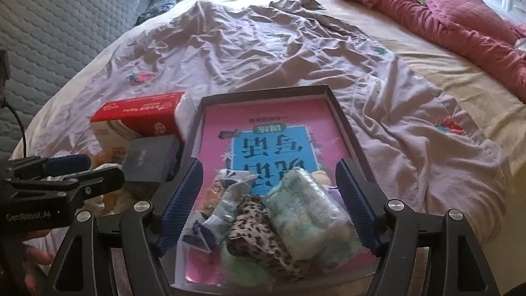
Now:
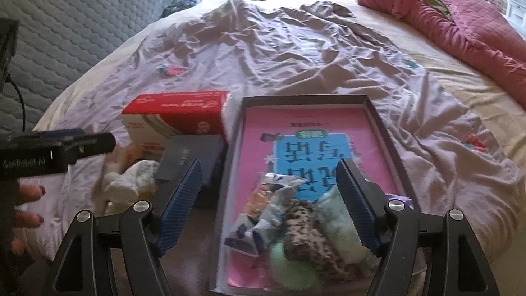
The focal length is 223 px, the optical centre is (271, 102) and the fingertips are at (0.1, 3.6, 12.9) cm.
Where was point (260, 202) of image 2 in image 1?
[213, 198]
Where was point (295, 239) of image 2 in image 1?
[233, 233]
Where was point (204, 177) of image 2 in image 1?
[158, 176]
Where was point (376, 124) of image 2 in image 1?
[337, 114]
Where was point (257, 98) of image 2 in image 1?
[215, 97]
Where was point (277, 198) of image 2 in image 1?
[230, 194]
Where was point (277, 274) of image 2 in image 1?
[226, 270]
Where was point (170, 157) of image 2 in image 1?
[131, 159]
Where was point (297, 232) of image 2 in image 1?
[238, 226]
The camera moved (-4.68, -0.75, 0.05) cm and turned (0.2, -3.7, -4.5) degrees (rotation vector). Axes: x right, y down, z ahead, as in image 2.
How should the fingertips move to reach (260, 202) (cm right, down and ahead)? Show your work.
In image 1: (213, 198)
Lens distortion: too large to triangulate
Depth ≈ 23.3 cm
Right of the camera ≈ -1.2 cm
Down from the camera ≈ 11.3 cm
From the fingertips = (right, down, depth) − fingertips = (-1.2, 11.3, 23.3) − (0.1, 3.6, 12.9) = (-1.3, 7.7, 10.4) cm
Would the fingertips close on that exact spot? no
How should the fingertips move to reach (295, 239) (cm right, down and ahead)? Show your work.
In image 1: (233, 233)
Lens distortion: too large to triangulate
Depth ≈ 15.0 cm
Right of the camera ≈ 1.9 cm
Down from the camera ≈ 10.8 cm
From the fingertips = (right, down, depth) − fingertips = (1.9, 10.8, 15.0) − (0.1, 3.6, 12.9) = (1.8, 7.2, 2.1) cm
Would the fingertips close on that exact spot? no
